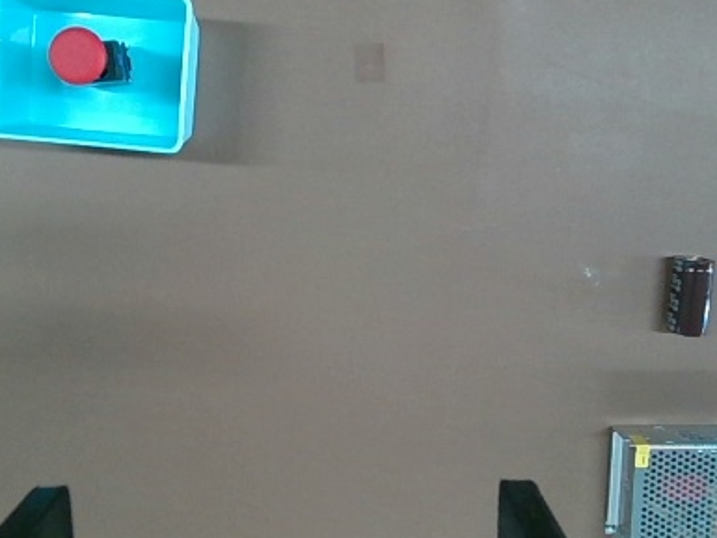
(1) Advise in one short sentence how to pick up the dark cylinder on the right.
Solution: Close the jaws gently across its narrow sides and lift it straight up.
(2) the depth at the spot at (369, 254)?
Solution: 58.7 cm.
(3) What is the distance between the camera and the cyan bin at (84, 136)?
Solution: 52.5 cm.
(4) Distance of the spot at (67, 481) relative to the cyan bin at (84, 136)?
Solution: 29.3 cm.
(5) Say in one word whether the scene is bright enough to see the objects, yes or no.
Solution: Yes
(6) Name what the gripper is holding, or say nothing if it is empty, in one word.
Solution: Nothing
